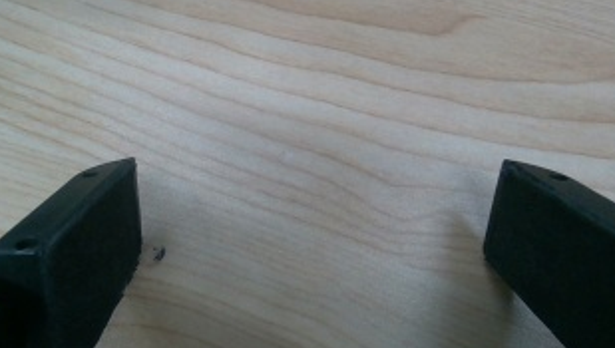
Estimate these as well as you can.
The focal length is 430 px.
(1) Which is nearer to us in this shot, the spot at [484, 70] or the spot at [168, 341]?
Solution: spot at [168, 341]
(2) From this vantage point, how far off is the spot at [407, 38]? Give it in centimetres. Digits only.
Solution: 13.4
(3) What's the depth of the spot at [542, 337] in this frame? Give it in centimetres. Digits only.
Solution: 9.8
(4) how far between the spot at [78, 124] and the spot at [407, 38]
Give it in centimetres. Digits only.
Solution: 9.9
